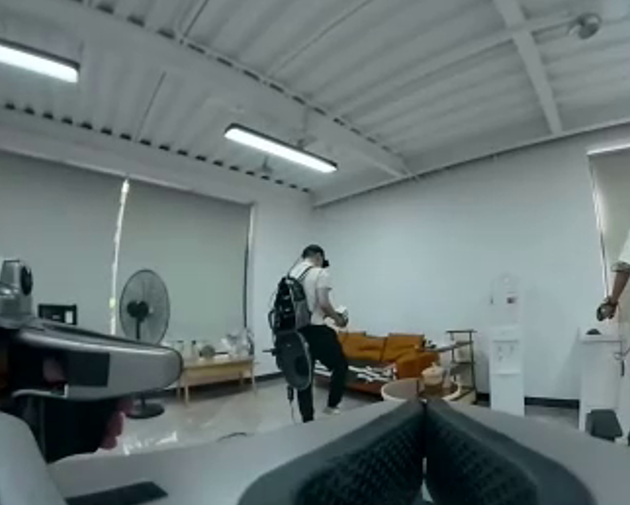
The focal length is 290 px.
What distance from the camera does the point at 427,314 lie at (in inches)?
133.39

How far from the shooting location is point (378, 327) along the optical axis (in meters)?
3.968

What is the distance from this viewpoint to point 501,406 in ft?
6.995

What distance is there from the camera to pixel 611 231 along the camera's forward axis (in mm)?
1872

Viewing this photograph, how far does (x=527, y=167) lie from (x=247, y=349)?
14.099 ft

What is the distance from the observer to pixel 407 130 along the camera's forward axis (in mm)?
3005

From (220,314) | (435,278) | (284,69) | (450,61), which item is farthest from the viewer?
(220,314)

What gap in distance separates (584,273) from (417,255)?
1997mm

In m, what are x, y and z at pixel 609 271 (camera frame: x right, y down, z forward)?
(2.672, 0.172, 1.849)

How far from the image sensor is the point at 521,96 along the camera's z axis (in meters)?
2.088

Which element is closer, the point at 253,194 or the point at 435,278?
the point at 435,278

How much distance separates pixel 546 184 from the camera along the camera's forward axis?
2.404 m

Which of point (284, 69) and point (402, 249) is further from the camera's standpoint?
point (402, 249)

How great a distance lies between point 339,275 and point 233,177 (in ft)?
7.021

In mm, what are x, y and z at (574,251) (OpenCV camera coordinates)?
(2447, -20, 2125)

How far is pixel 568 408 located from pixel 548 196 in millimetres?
2232

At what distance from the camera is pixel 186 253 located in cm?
422.2

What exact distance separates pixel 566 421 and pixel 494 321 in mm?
1157

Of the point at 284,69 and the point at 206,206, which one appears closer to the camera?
the point at 284,69

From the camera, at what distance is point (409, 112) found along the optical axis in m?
2.694

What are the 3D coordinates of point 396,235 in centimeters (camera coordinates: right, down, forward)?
(107.1, -22.8, 391.4)

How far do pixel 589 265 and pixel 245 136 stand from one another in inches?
136.16

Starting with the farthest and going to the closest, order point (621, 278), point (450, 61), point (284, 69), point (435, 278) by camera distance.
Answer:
point (435, 278)
point (284, 69)
point (450, 61)
point (621, 278)
